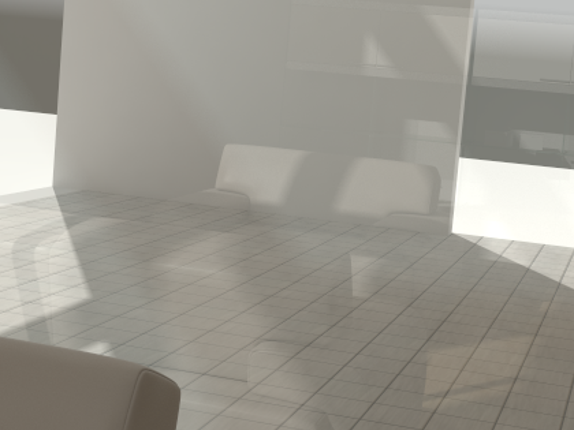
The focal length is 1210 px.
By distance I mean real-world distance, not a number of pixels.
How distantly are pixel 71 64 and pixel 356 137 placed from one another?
74cm

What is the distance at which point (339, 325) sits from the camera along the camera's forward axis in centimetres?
285

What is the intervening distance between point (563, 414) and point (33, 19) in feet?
5.17

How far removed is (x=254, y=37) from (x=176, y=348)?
0.78m

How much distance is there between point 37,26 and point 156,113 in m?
0.38

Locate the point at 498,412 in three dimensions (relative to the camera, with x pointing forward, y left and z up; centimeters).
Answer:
(276, -48, -45)

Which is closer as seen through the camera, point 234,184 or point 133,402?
point 133,402

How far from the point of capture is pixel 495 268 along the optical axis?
107 inches

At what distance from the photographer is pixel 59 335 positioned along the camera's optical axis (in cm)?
306

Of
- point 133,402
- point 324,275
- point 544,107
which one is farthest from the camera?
point 324,275

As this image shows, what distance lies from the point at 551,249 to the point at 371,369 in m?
0.50

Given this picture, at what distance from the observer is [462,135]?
271 cm

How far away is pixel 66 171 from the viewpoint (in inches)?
118

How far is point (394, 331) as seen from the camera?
2809 mm

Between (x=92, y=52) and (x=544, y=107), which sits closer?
(x=544, y=107)

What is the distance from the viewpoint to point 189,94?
289cm

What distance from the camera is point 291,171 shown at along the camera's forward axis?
2.84 m

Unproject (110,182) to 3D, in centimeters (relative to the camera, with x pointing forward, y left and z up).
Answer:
(298, 44, 8)

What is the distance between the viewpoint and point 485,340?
275 cm

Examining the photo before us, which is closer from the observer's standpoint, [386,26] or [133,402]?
[133,402]

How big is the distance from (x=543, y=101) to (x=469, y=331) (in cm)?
54

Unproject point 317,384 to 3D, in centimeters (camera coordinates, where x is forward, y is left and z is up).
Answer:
(288, -7, -40)

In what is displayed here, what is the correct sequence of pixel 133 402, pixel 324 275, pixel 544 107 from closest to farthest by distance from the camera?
pixel 133 402 → pixel 544 107 → pixel 324 275
